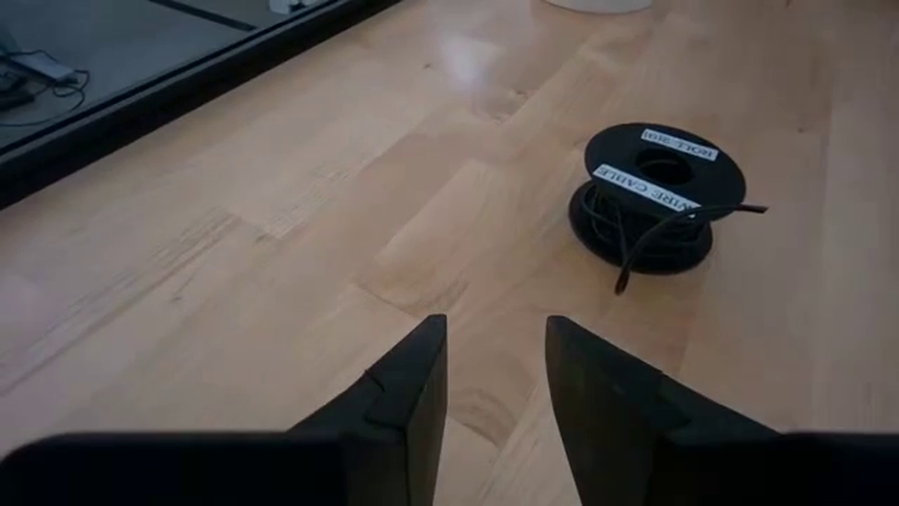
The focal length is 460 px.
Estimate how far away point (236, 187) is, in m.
0.231
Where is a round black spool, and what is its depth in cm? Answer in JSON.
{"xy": [666, 184], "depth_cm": 18.5}
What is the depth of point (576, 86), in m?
0.311
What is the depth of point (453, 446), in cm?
14.5
